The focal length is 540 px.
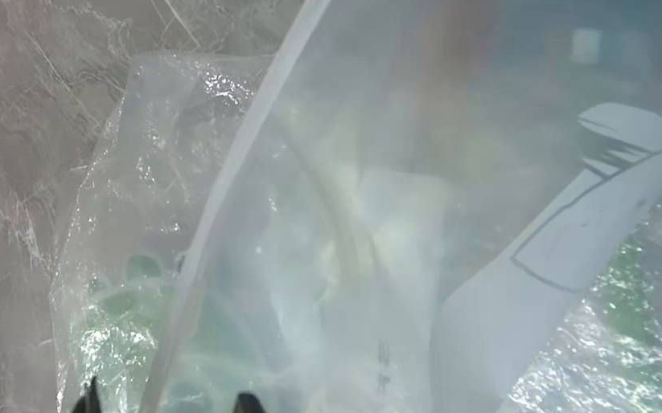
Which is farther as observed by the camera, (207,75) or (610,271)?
(207,75)

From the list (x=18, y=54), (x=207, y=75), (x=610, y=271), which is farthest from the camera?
(x=18, y=54)

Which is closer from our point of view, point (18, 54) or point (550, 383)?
point (550, 383)

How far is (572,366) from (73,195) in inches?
12.85

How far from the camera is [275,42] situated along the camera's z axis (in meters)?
0.34

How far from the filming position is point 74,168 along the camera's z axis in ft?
1.31

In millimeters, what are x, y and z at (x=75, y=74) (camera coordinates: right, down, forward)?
(-208, -100, 401)

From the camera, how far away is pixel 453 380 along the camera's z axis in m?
0.30

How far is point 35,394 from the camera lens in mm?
415

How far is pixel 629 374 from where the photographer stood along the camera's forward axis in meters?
0.28

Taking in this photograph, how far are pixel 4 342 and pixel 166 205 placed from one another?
213 mm

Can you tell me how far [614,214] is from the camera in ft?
0.92

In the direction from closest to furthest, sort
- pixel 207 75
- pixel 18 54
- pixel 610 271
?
pixel 610 271 < pixel 207 75 < pixel 18 54

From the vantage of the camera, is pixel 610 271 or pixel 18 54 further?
pixel 18 54

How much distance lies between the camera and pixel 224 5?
348mm

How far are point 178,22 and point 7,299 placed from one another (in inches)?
10.75

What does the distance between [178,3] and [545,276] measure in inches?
10.39

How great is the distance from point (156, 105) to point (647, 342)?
27.2cm

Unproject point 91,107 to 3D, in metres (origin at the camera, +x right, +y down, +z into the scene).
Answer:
(-0.189, -0.072, 0.394)

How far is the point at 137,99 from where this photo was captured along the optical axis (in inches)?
14.00

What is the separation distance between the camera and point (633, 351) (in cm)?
28.0

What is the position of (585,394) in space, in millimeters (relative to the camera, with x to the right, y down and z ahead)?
(99, 70, 286)

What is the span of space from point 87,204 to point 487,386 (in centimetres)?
27.2
